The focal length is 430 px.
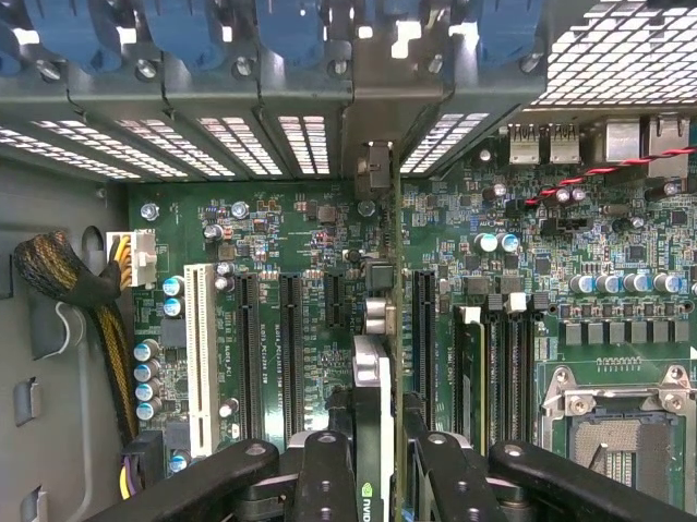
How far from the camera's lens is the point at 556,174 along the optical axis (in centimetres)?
20.1

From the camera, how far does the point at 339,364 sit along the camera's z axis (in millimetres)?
203

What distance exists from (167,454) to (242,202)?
0.405 feet

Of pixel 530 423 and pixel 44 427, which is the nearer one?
pixel 44 427

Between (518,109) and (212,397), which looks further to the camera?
(212,397)

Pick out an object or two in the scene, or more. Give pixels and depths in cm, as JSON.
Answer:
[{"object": "gpu", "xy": [372, 402], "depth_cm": 13.0}, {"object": "motherboard", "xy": [273, 228], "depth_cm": 20.0}]

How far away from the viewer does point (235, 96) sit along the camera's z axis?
9.3 centimetres

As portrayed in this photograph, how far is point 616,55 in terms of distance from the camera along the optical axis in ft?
0.40

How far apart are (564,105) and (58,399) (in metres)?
0.22

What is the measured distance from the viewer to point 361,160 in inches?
6.16

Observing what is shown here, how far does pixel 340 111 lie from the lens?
0.342 ft

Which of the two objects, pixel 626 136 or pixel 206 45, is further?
pixel 626 136

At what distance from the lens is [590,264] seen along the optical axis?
20.4cm

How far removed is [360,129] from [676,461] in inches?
8.84

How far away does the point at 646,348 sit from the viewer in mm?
206

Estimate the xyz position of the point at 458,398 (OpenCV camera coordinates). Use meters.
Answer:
(0.053, 0.066, 0.204)

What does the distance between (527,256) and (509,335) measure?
0.04 meters

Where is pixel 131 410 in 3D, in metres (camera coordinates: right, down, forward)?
(-0.100, 0.069, 0.195)
